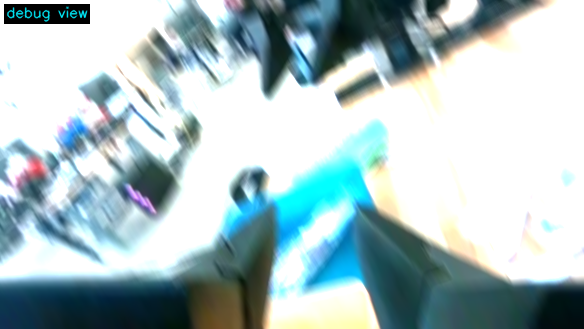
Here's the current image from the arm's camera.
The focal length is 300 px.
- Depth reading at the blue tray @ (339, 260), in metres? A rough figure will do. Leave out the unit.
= 0.4
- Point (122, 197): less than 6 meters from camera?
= Yes
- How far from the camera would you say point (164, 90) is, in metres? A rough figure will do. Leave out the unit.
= 5.4
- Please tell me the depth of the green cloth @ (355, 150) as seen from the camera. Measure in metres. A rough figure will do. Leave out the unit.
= 0.5
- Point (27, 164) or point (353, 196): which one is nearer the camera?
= point (353, 196)
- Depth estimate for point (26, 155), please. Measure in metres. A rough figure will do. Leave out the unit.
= 3.7
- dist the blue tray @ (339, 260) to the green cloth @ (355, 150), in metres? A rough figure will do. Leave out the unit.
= 0.2
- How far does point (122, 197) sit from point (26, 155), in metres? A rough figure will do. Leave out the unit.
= 1.3
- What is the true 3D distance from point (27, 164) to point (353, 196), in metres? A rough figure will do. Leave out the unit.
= 4.7
